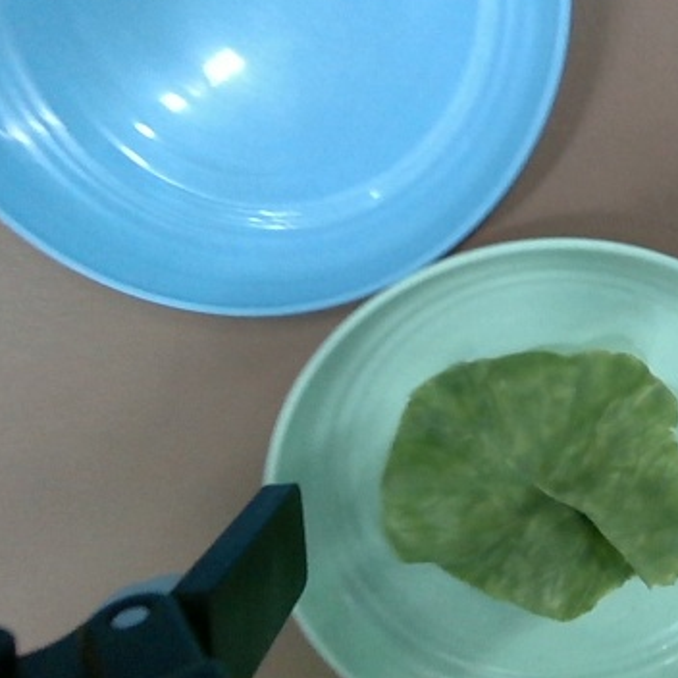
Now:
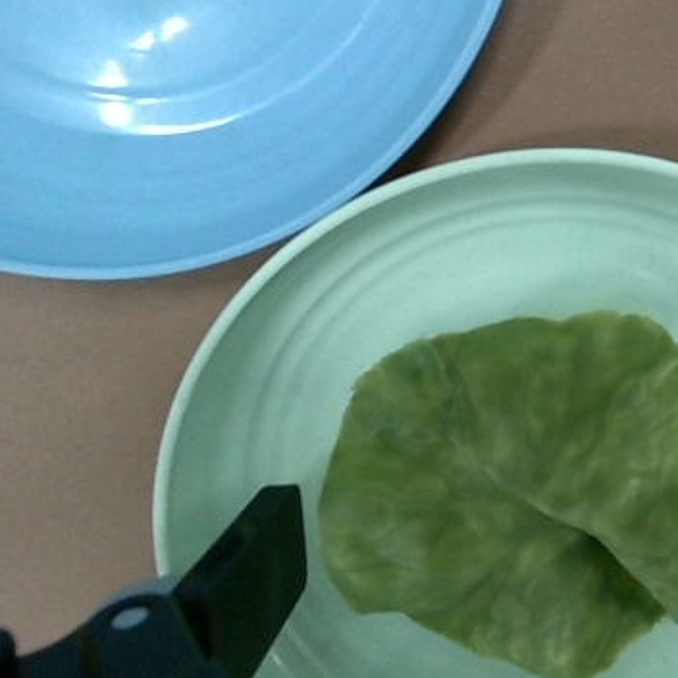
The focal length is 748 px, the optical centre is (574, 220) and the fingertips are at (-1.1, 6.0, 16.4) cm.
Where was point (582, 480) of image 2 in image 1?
[577, 472]
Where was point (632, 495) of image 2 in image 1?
[614, 485]
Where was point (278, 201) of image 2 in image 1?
[366, 262]
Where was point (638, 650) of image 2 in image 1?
[612, 599]
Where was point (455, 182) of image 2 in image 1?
[495, 258]
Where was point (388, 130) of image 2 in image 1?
[450, 215]
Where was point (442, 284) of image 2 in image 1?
[480, 323]
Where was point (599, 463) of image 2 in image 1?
[591, 460]
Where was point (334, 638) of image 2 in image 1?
[384, 580]
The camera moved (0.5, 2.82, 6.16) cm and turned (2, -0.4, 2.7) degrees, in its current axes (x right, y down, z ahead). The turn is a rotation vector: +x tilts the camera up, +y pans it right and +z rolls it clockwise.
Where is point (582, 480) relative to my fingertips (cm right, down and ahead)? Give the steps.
In image 1: (577, 472)
Lens distortion: small
Without the rotation = (577, 472) rotated by (-2, 0.4, -2.7) degrees = (595, 501)
Parallax in y = 501 − 480 = 21 px
Pixels from centre = 501 − 220 = 281 px
Depth = (focal length × move down − pixels from centre × move ahead) / parallax = (748 × 2.82 − 281 × 6.16) / 21 = (2109.36 − 1730.96) / 21 = 378.4 / 21 = 18.0 cm
Right of the camera = (x − centre x) × depth / focal length = (582 − 574) × 18.0 / 748 = 0.2 cm
Down from the camera = (y − centre y) × depth / focal length = (480 − 220) × 18.0 / 748 = 6.3 cm
From the fingertips = (right, down, depth) − fingertips = (0.2, 6.3, 18.0) − (-1.1, 6.0, 16.4) = (1.3, 0.3, 1.6) cm
Is that point where the fingertips would close? no
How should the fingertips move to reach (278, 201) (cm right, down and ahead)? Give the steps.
In image 1: (366, 262)
Lens distortion: small
Without the rotation = (366, 262) rotated by (-2, 0.4, -2.7) degrees = (374, 298)
Parallax in y = 298 − 201 = 97 px
Pixels from centre = 298 − 220 = 78 px
Depth = (focal length × move down − pixels from centre × move ahead) / parallax = (748 × 2.82 − 78 × 6.16) / 97 = (2109.36 − 480.48) / 97 = 1628.88 / 97 = 16.8 cm
Right of the camera = (x − centre x) × depth / focal length = (278 − 574) × 16.8 / 748 = -6.6 cm
Down from the camera = (y − centre y) × depth / focal length = (201 − 220) × 16.8 / 748 = -0.4 cm
From the fingertips = (right, down, depth) − fingertips = (-6.6, -0.4, 16.8) − (-1.1, 6.0, 16.4) = (-5.5, -6.4, 0.4) cm
Is that point where the fingertips would close? no
